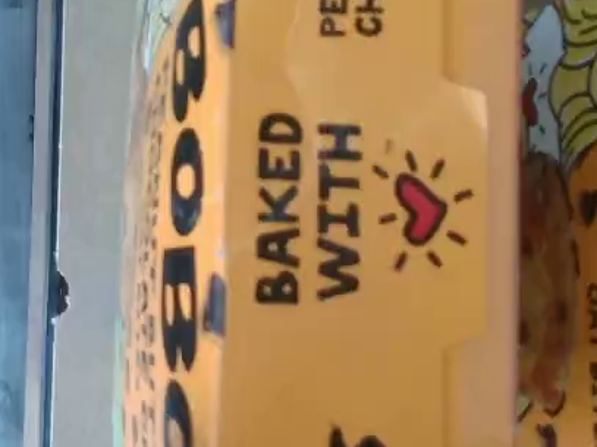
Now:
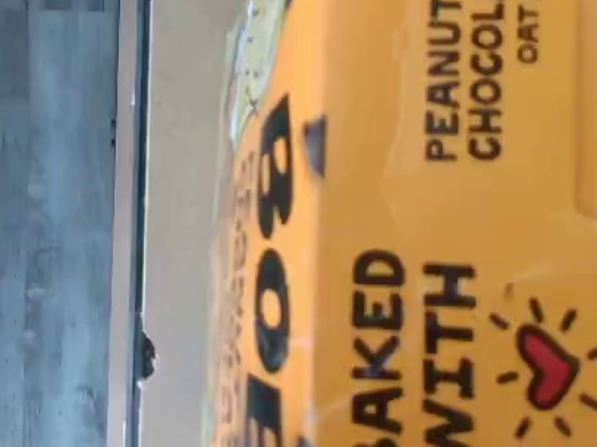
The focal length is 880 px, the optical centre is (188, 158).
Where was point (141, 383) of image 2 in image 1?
[55, 319]
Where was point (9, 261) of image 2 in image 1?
out of view
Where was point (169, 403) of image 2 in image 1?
[81, 334]
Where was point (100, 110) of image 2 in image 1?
[18, 106]
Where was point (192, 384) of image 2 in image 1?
[104, 315]
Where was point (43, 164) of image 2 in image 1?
out of view
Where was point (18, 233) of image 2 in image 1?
out of view
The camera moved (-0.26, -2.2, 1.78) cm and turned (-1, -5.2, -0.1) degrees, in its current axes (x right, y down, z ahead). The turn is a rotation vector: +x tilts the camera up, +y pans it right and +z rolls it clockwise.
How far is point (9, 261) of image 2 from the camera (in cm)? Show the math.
Same point in image 1: out of view, so can't triangulate
Estimated depth ≈ 97.0 cm
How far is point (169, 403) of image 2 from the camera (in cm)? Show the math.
Same point in image 1: (81, 334)
Lens distortion: small
Corrected for the turn = (81, 334) rotated by (1, 5.2, 0.1) degrees = (161, 317)
Shift in y = 317 − 403 = -86 px
Pixels from centre = 317 − 158 = 159 px
Depth = (focal length × move down − pixels from centre × move ahead) ÷ shift = (880 × (-2.2) − 159 × 1.78) ÷ (-86) = (-1936 − 283.02) ÷ (-86) = -2219.02 ÷ (-86) = 25.8 cm
